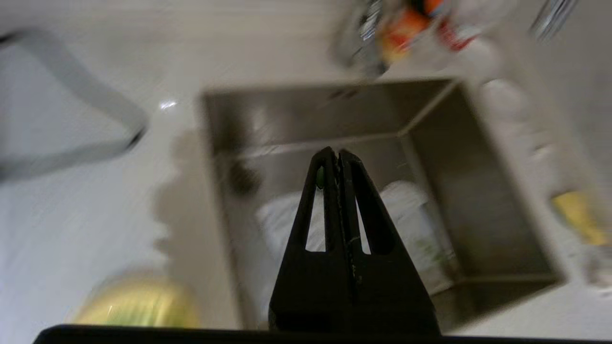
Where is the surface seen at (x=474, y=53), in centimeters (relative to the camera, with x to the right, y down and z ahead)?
(33.3, -23.4, 61.7)

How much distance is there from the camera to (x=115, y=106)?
387 millimetres

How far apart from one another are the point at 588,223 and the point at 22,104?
2.770ft

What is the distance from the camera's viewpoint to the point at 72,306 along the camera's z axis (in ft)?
0.962

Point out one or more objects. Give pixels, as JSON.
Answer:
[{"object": "blurred bowl", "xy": [138, 301]}]

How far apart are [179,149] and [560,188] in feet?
2.111

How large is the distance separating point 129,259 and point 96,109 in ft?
0.634

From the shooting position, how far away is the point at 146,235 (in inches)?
13.23

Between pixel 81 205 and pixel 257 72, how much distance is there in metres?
0.288

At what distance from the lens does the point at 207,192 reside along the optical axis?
374mm

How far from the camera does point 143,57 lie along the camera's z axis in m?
0.421

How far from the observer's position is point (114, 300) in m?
0.303

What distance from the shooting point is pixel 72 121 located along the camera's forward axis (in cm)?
36.3

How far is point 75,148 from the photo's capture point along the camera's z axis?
0.351 metres

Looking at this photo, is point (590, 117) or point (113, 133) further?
point (590, 117)

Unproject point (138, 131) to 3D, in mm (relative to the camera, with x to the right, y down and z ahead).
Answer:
(-213, -48, 382)
